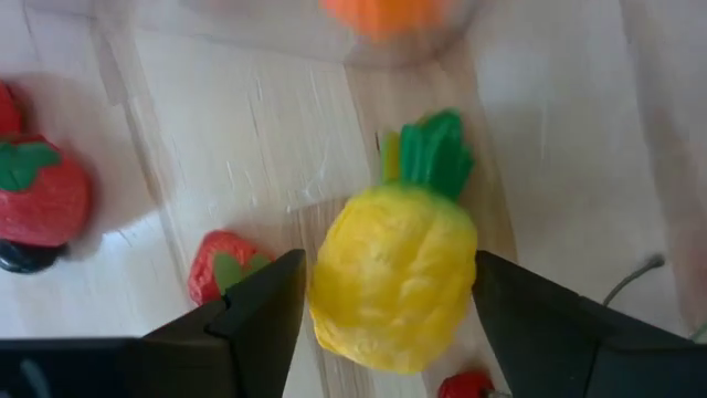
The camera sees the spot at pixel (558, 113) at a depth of 4.5 in.
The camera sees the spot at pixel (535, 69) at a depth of 4.5 in.
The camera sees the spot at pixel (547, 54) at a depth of 4.5 in.
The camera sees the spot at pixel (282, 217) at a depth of 5.7 in.
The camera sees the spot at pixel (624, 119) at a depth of 4.3 in.
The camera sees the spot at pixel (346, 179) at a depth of 5.4 in.
